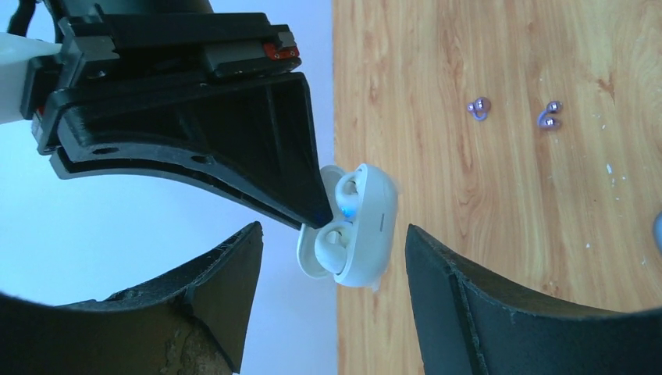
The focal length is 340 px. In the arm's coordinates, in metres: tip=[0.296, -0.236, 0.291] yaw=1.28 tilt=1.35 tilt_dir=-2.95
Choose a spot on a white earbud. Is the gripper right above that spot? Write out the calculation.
White earbud: at (334, 236)
Spot straight below the gripper: (636, 239)
Gap right in the image ≈ -0.027 m
Gap up in the image ≈ -0.002 m
Image right, in the arm's axes = (cos(yaw), sin(yaw)) = (cos(1.28), sin(1.28)) = (0.287, 0.958)
Image up, in the arm's axes = (-sin(yaw), cos(yaw)) = (-0.958, 0.287)
Move = gap right × image right + gap up × image up = -0.027 × (0.287, 0.958) + (-0.002) × (-0.958, 0.287) = (-0.006, -0.026) m
Goal = tip + move = (0.296, -0.236) + (-0.006, -0.026) = (0.290, -0.262) m
Distance to move = √((-0.006)² + (-0.026)²) = 0.027 m
Lined up (within 0.02 m)? 0.027 ≥ 0.02, so no
